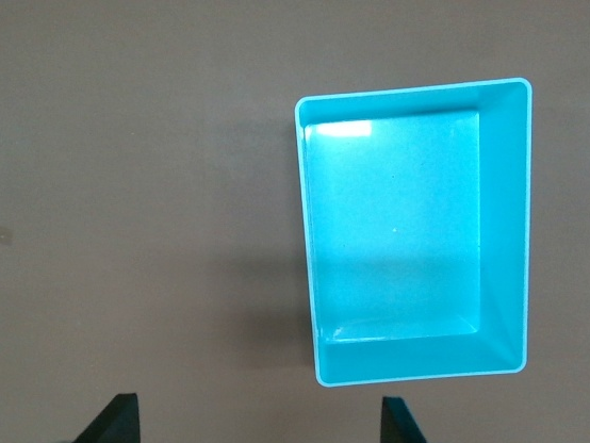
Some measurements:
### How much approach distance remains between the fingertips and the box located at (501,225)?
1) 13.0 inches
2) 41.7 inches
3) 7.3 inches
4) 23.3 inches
1

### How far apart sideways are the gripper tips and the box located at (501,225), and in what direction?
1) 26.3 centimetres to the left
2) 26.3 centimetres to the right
2

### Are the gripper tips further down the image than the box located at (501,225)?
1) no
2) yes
2

